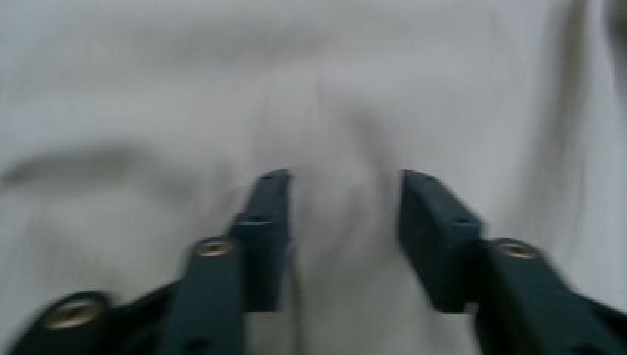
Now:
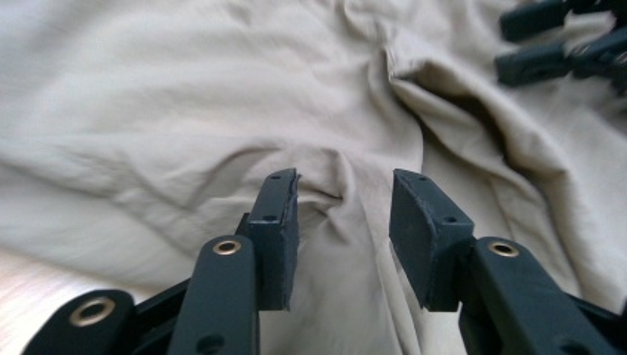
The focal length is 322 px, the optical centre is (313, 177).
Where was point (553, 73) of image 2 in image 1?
moved
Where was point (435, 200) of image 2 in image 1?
on the gripper
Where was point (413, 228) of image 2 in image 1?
on the gripper
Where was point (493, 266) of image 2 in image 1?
on the gripper
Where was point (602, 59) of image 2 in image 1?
moved
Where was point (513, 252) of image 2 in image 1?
on the gripper
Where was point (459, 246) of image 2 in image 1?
on the gripper
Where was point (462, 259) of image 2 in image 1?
on the gripper
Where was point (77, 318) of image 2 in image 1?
on the gripper
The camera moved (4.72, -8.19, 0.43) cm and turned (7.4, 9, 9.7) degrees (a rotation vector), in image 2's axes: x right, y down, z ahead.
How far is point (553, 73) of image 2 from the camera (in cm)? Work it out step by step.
Match in image 1: it moved, so can't triangulate
Depth by eye ≈ 20.9 cm
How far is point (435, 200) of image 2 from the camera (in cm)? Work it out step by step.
Match in image 1: it moves with the camera, so can't triangulate
Depth by eye ≈ 8.4 cm
